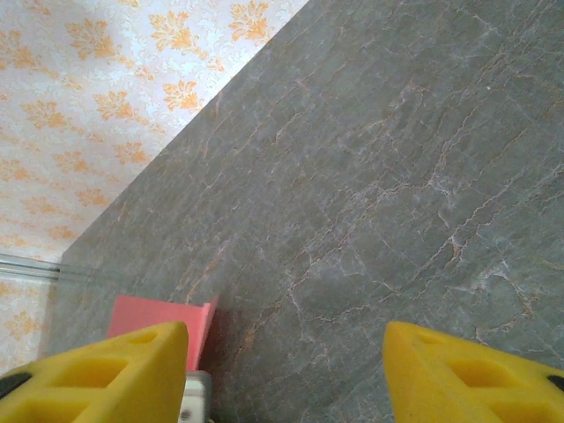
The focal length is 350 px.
Say which is more distant from the camera: the point at (138, 97) or the point at (335, 218).
=> the point at (138, 97)
Estimate how far from the lens the point at (43, 214) is.
=> 64.2 cm
What is the distance between the camera and the point at (139, 39)?
=> 41.4 cm
Work out which of the point at (473, 325) and the point at (61, 257) is closer to the camera.
=> the point at (473, 325)
Depth to the point at (95, 148), please.
=> 53.9 cm
What's the distance between the point at (139, 39) and the point at (61, 257)?
=> 57.3 cm
How far does the point at (473, 325) sit from the point at (95, 148)?
=> 55.5 cm
I need the actual distance from the point at (138, 97) to the point at (43, 214), not the on-screen one.
=> 34.2 cm
